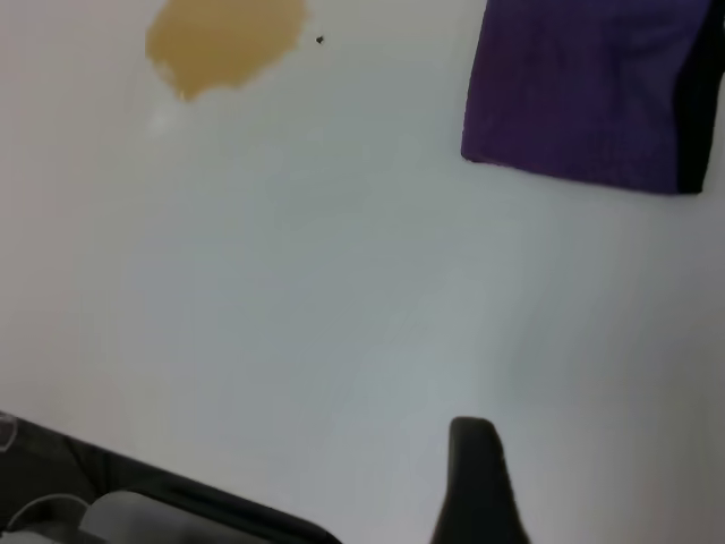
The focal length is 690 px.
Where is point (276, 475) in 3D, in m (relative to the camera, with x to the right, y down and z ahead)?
(-0.041, 0.101, 0.354)

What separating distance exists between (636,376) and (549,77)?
5.71 inches

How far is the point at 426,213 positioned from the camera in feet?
1.13

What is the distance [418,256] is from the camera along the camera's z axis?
13.53 inches

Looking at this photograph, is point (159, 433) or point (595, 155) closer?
point (595, 155)

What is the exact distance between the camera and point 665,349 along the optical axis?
1.029ft

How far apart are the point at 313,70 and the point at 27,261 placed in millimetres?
196

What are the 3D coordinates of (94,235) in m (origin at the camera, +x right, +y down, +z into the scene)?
(-0.146, -0.024, 0.388)

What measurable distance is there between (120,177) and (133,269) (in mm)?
52

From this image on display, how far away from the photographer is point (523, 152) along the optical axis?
13.09 inches

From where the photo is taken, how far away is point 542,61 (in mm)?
330

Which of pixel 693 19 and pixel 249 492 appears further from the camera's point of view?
pixel 249 492

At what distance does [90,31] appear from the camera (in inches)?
15.70

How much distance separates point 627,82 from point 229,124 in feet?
0.66

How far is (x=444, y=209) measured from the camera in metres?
0.34

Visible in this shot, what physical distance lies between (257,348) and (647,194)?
8.06 inches

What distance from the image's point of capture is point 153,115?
385 millimetres

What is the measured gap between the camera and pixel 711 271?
31.2 cm

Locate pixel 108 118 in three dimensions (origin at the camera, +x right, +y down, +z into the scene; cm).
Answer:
(-14.0, -9.0, 39.2)

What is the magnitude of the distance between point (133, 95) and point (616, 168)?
0.26 meters
